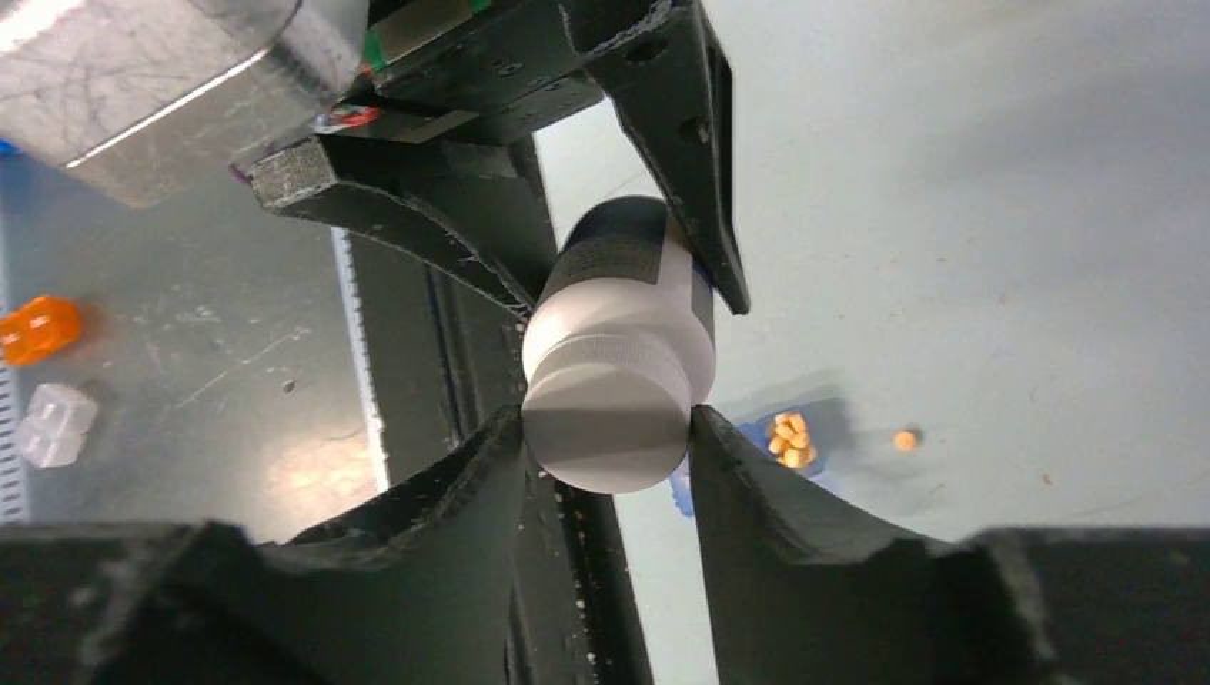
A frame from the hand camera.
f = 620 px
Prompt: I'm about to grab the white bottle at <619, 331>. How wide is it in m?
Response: 0.05 m.

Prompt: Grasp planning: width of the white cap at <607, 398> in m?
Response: 0.04 m.

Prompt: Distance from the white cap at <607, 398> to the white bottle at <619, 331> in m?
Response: 0.02 m.

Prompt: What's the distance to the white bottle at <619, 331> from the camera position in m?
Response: 0.14 m.

